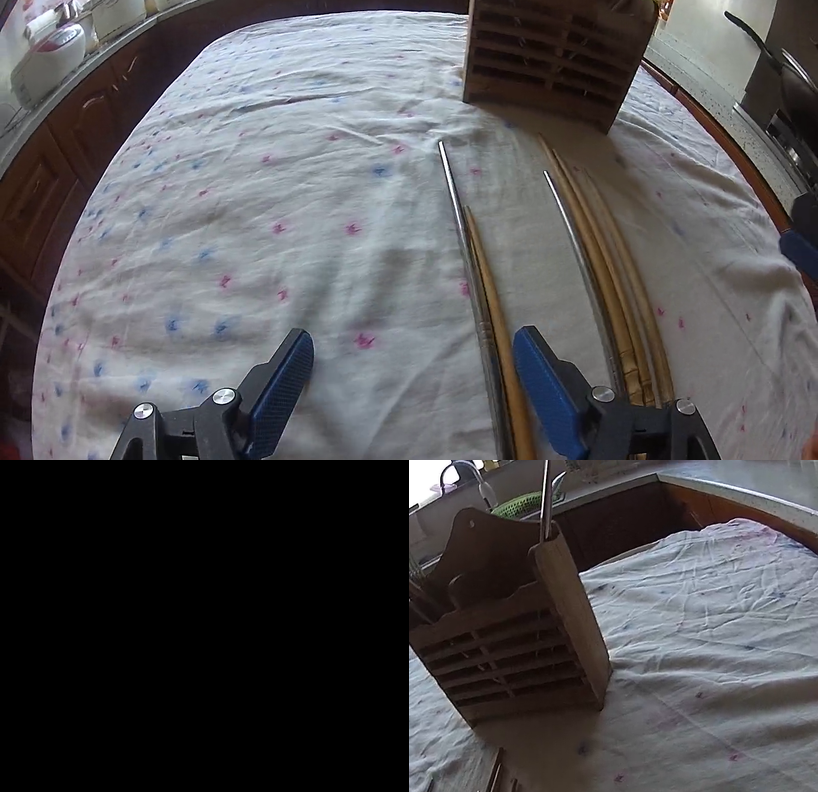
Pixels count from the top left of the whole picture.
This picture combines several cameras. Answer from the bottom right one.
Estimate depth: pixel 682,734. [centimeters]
Close to 24.1 centimeters.

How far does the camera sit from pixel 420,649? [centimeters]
Approximately 29.0 centimeters.

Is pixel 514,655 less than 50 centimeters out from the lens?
Yes

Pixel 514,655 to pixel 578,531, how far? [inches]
approx 42.6 inches

